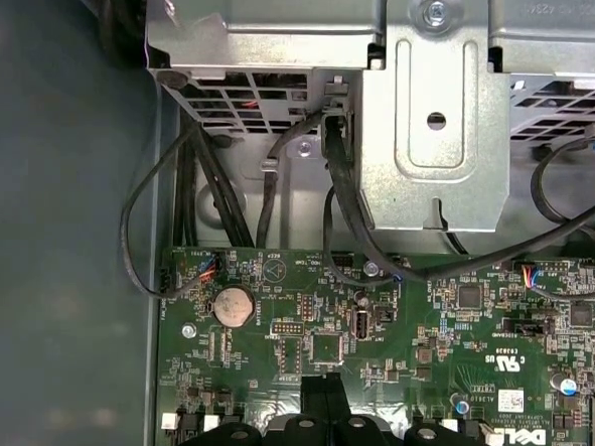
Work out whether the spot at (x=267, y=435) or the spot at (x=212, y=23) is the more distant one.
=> the spot at (x=212, y=23)
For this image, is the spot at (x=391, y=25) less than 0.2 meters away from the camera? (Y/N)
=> Y
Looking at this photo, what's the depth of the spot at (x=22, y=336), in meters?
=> 0.113 meters
